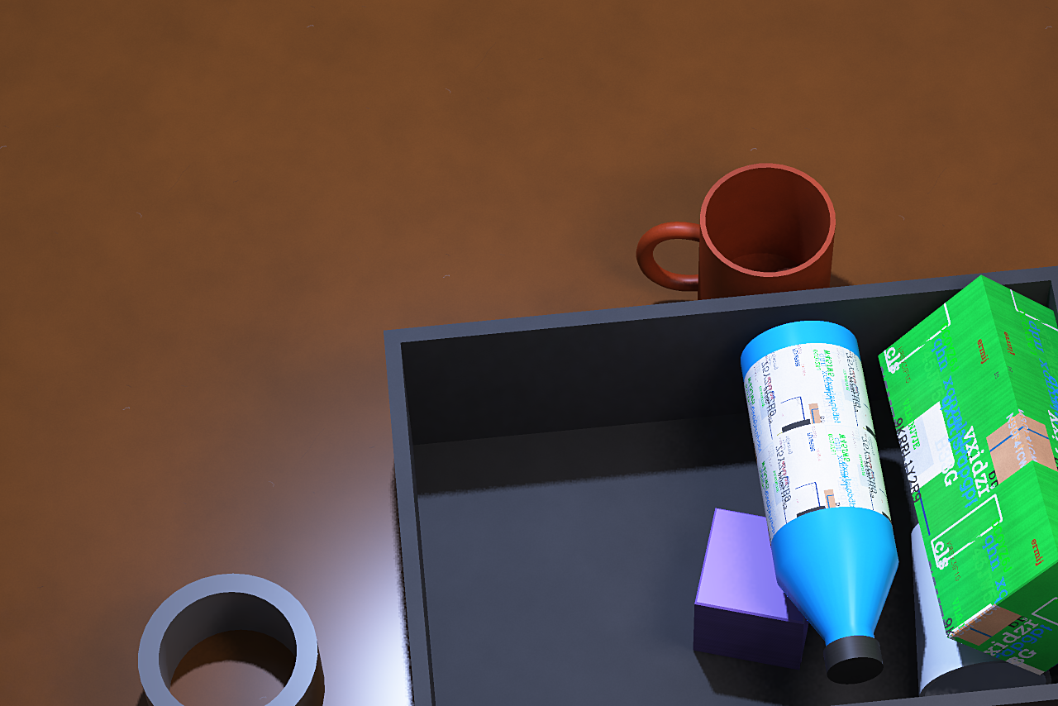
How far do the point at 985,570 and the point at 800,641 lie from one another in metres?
0.134

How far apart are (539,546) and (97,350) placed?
29.7 cm

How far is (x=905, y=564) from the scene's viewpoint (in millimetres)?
1855

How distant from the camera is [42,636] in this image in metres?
1.851

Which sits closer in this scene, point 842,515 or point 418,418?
point 842,515

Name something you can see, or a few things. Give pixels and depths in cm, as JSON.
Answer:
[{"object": "block", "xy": [745, 597], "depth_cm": 178.0}]

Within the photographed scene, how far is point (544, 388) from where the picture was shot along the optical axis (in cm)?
186.2

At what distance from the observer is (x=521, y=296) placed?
195.7 centimetres

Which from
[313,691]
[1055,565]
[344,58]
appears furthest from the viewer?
[344,58]

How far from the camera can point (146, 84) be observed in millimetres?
2044

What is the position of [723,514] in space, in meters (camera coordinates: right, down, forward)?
(0.108, 0.089, 1.806)

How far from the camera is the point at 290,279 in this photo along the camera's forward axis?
1967mm

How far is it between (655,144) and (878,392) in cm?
22.4

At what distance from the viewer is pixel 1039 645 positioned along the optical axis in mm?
1721

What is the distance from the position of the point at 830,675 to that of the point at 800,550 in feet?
0.221

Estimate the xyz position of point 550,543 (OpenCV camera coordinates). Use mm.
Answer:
(13, 109, 1868)

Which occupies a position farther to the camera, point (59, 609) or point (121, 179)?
point (121, 179)

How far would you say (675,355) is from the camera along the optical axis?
1.843 meters
